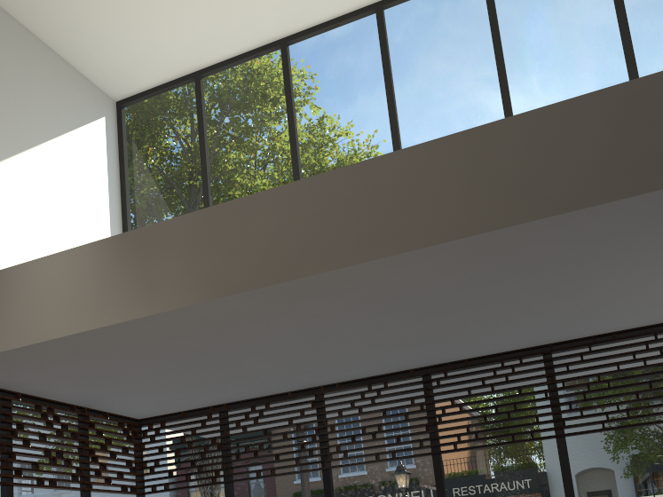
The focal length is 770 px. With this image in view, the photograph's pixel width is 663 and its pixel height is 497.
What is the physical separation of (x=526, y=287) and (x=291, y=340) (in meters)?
1.40

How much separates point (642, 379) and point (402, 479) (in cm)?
177

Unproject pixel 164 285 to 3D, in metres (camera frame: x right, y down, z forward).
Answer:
(-0.87, 0.19, 3.98)

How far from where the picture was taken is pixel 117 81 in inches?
292

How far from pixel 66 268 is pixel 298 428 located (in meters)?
2.39

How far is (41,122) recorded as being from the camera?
646 cm

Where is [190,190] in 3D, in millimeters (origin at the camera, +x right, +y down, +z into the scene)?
(-1270, -508, 7064)

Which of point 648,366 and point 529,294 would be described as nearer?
point 529,294

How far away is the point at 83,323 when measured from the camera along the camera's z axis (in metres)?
4.10

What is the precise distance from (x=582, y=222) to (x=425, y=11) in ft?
12.3

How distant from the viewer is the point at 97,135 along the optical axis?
23.7ft

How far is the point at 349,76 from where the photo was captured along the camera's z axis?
6.82 m

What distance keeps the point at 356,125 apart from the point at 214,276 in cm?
307

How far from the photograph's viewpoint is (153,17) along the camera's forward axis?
673 centimetres

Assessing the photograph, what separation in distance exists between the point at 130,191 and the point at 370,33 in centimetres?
254

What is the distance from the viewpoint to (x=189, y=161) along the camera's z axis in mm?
7169

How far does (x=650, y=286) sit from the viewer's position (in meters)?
4.42

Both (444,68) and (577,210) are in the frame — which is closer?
(577,210)

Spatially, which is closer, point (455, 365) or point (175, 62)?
point (455, 365)

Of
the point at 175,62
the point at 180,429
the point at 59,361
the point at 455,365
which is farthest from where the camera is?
the point at 175,62

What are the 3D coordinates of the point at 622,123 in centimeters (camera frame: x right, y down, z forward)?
(119, -49, 340)

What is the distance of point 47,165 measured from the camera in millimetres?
6376

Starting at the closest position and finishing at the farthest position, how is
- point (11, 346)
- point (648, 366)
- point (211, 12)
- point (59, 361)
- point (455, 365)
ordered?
point (11, 346) < point (59, 361) < point (648, 366) < point (455, 365) < point (211, 12)
